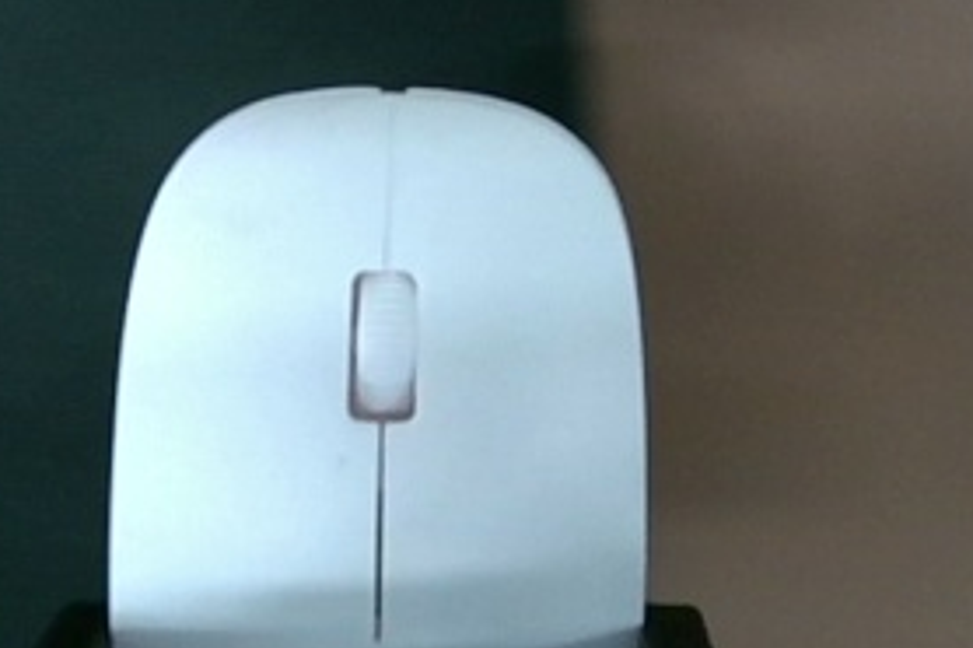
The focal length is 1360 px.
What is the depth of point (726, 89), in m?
0.25
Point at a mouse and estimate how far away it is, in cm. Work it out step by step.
Pixel: (376, 460)
Edges: (110, 535), (642, 535)
Size in pixels = 642 - 110 = 532 px
True size: about 5.5 cm
Distance from the camera = focal length * true size / size in pixels = 1360 * 5.5 / 532 = 14.1 cm
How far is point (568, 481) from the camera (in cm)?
14.1
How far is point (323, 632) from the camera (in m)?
0.14
